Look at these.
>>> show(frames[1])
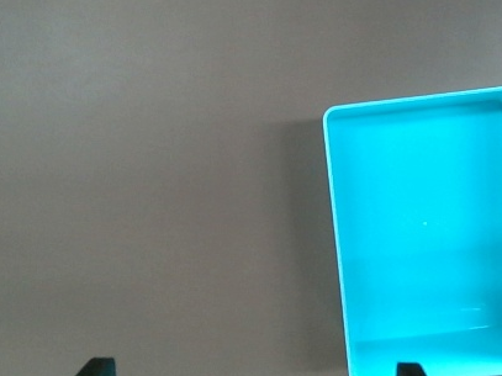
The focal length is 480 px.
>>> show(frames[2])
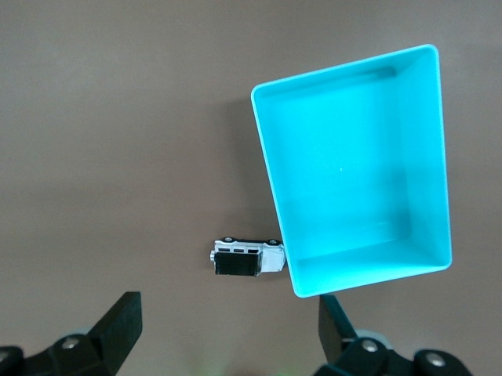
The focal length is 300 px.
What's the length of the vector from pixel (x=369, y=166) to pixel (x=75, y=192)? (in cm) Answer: 51.3
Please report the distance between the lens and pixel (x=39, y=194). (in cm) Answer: 53.3
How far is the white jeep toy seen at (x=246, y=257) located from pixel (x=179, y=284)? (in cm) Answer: 15.8
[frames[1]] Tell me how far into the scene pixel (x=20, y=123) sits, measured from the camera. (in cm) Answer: 62.6
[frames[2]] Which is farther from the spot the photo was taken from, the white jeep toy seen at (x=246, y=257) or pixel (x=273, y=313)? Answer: pixel (x=273, y=313)
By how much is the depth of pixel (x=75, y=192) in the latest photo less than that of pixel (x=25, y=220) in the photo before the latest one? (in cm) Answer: 11.1
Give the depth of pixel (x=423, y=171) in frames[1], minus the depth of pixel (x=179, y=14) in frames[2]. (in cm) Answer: 12.9
